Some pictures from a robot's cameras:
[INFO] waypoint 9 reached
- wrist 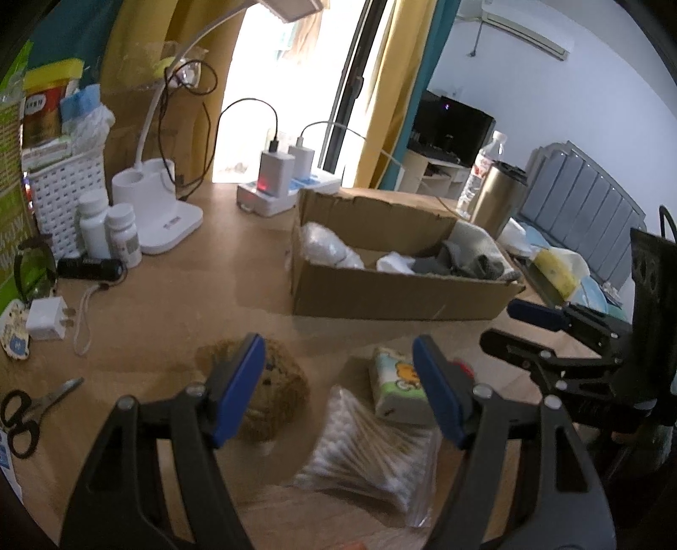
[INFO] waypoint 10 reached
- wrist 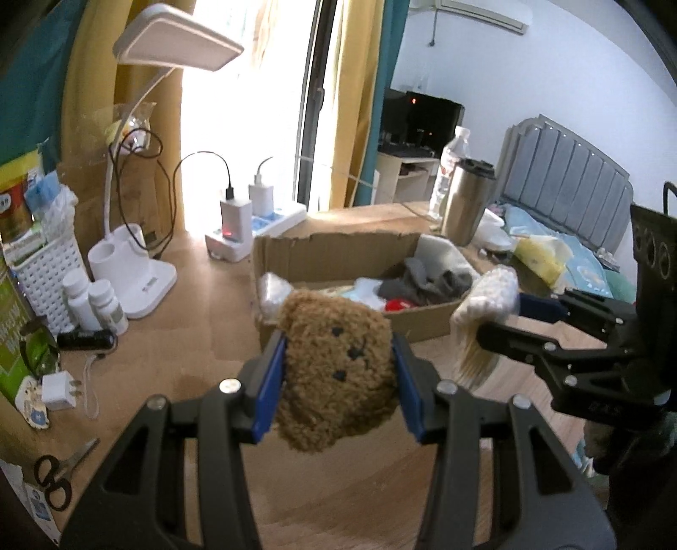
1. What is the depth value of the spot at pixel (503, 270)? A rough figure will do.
0.17m.
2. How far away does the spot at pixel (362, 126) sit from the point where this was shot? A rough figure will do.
0.98m.
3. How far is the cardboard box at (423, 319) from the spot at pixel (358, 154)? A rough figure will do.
0.99m.
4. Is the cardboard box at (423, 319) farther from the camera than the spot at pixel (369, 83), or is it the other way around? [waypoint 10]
The spot at pixel (369, 83).
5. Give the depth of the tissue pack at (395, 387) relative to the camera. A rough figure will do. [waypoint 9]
0.14m.
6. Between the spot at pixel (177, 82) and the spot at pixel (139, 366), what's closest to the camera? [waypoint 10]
The spot at pixel (139, 366).
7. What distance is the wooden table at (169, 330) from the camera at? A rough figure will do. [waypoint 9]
0.17m.
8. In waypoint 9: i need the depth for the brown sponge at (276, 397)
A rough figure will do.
0.14m.
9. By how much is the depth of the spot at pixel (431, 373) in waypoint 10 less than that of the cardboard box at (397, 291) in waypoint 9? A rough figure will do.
0.12m.
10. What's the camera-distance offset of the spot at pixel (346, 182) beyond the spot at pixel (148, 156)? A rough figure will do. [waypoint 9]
0.91m.
